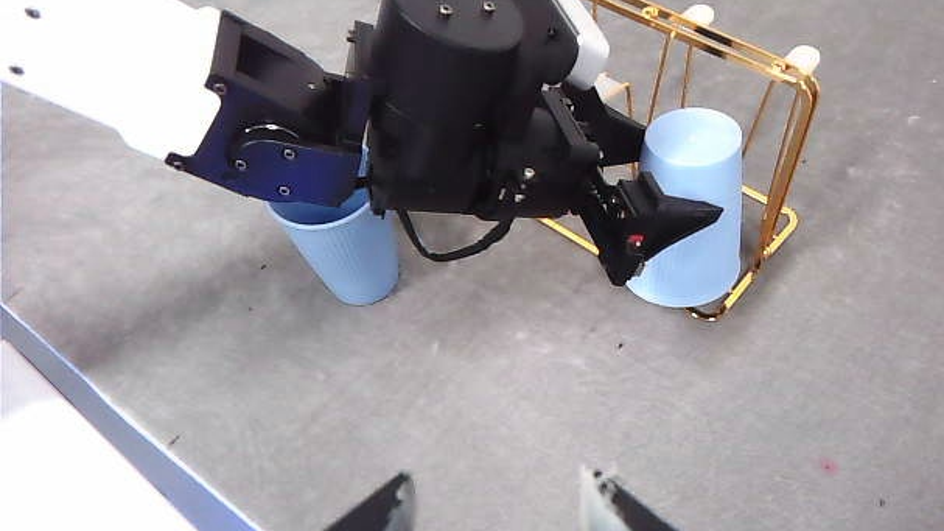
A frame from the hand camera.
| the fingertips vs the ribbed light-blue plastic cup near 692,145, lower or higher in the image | Lower. |
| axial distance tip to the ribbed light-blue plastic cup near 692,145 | 30 centimeters. |
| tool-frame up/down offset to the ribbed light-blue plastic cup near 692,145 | Up by 4 centimeters. |
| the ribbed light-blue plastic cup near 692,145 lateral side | Right. |
